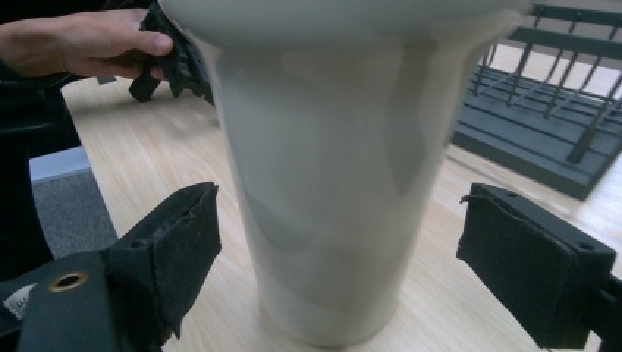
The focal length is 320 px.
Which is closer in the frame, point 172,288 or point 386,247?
point 172,288

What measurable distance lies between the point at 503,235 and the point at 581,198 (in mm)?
208

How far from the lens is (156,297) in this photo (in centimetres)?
6.4

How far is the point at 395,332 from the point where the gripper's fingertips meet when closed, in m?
0.092

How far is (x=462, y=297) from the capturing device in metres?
0.173

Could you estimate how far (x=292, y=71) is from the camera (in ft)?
0.238

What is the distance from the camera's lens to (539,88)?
32.8cm

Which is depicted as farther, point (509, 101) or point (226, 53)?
point (509, 101)

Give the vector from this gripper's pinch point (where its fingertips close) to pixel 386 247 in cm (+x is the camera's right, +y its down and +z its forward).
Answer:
(1.9, 2.0, 0.6)

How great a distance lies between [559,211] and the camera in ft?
0.727

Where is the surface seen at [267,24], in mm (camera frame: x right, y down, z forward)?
(-9, -31, 65)

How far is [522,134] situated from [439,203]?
10.7 centimetres

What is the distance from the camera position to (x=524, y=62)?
24.2 cm

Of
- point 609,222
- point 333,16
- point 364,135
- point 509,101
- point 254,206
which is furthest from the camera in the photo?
point 509,101

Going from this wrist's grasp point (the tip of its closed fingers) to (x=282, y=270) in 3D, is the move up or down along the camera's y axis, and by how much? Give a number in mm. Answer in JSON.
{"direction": "down", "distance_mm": 31}

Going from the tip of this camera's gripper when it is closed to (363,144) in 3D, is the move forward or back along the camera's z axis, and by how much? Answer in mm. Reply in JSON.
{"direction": "back", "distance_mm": 27}

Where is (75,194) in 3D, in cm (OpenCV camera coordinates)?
(-93.0, 7.4, 125.2)

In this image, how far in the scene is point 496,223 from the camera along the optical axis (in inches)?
3.29

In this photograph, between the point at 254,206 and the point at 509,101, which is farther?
the point at 509,101

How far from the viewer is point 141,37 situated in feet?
0.945

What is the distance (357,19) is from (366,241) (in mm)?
72

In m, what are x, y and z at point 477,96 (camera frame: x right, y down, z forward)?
(0.163, -0.078, 0.309)

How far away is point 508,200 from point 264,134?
0.067 m

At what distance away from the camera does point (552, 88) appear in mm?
331

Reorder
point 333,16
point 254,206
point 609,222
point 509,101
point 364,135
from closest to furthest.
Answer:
point 333,16 → point 364,135 → point 254,206 → point 609,222 → point 509,101

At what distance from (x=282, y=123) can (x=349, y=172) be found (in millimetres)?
23
